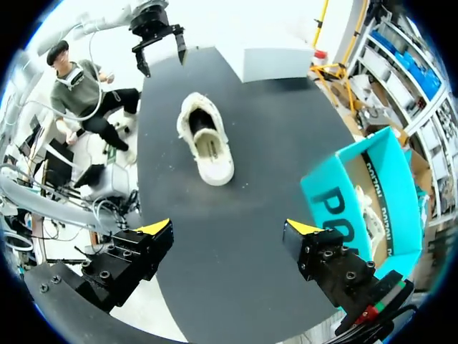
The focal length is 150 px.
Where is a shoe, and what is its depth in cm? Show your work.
Pixel: (199, 123)
Opposite edges: (188, 144), (225, 134)
Apparent size = sqrt((225 - 188)^2 + (144 - 134)^2) = 38 px
Physical size ≈ 7.8 cm
Distance from the camera = focal length * physical size / apparent size = 150 * 7.8 / 38 = 30.8 cm
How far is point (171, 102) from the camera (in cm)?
44.3
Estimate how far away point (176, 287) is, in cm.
25.1
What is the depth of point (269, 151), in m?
0.365
